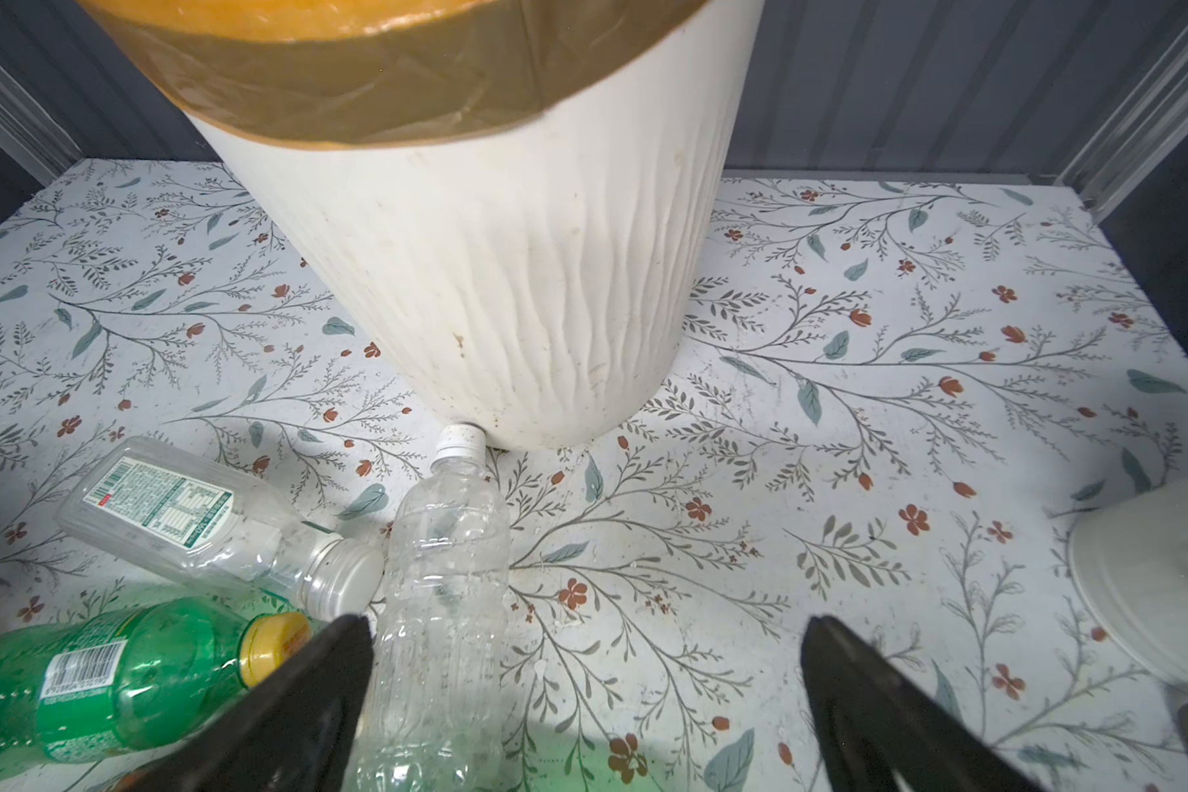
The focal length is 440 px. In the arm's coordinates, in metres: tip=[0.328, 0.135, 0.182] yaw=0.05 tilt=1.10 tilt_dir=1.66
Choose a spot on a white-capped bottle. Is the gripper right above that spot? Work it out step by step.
White-capped bottle: pixel (177, 513)
Where the gripper would land: (604, 693)
Error right in the image ~ -0.222 m
Error up in the image ~ 0.073 m
Image right, in the arm's axes = (cos(yaw), sin(yaw)) = (cos(0.05), sin(0.05)) = (0.999, 0.050)
Image up, in the arm's axes = (-sin(yaw), cos(yaw)) = (-0.050, 0.999)
Move = error right * image right + error up * image up = -0.222 * (0.999, 0.050) + 0.073 * (-0.050, 0.999) = (-0.225, 0.062) m
New position = tip + move = (0.328, 0.135) + (-0.225, 0.062) = (0.103, 0.197) m
Distance to move = sqrt((-0.225)**2 + 0.062**2) = 0.233 m
Lined up (within 0.02 m)? 0.233 >= 0.02, so no
